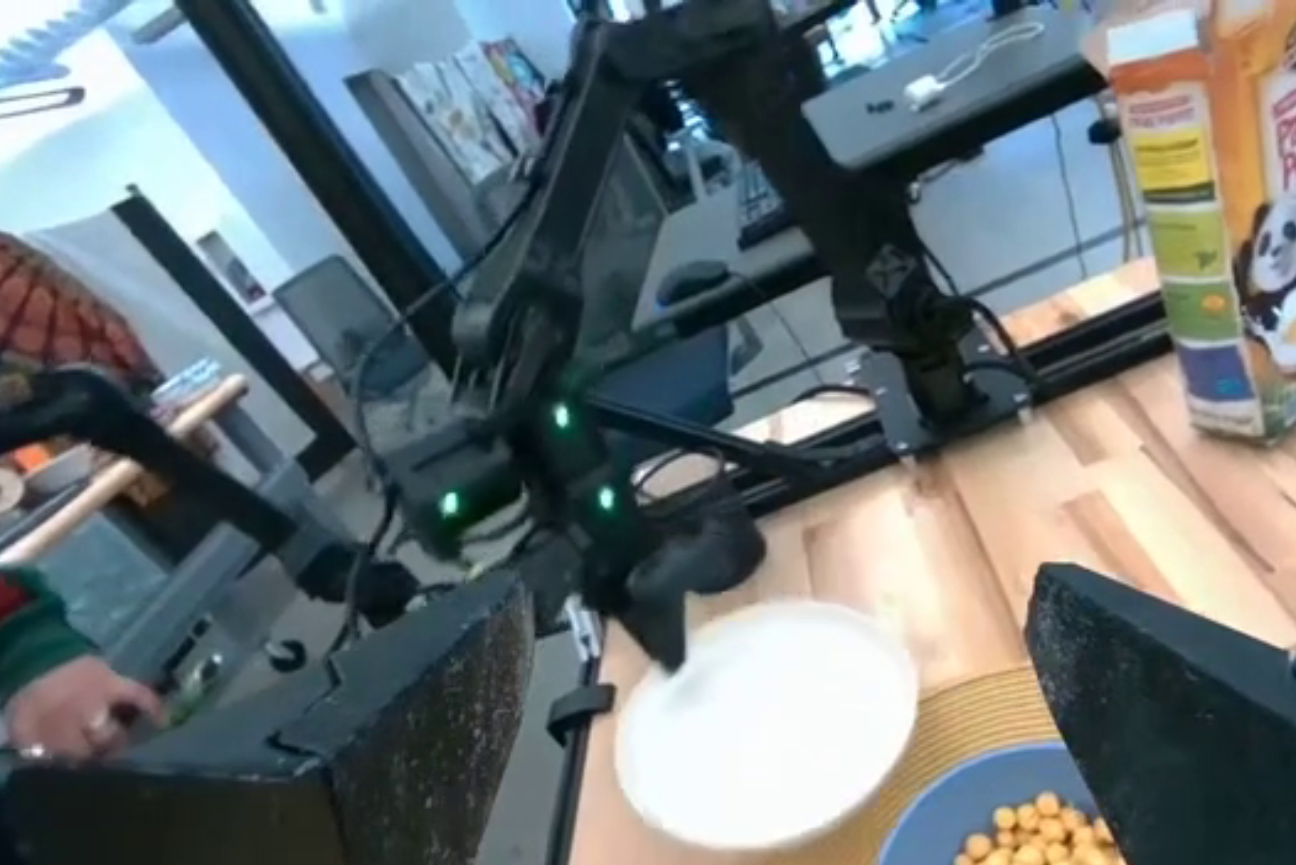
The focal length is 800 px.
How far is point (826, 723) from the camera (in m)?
0.50
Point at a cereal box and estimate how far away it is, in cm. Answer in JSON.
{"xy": [1255, 82], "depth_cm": 45.0}
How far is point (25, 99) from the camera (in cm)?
375.9
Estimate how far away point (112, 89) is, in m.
3.96
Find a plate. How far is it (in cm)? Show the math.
Pixel: (762, 738)
Edges: (653, 824), (883, 631)
Size in pixels = sqrt((883 - 653)^2 + (824 - 631)^2) = 300 px
Real size ≈ 18.3 cm
Distance = focal length * real size / size in pixels = 800 * 18.3 / 300 = 48.8 cm
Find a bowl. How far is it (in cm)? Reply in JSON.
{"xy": [1021, 772], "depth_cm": 37.9}
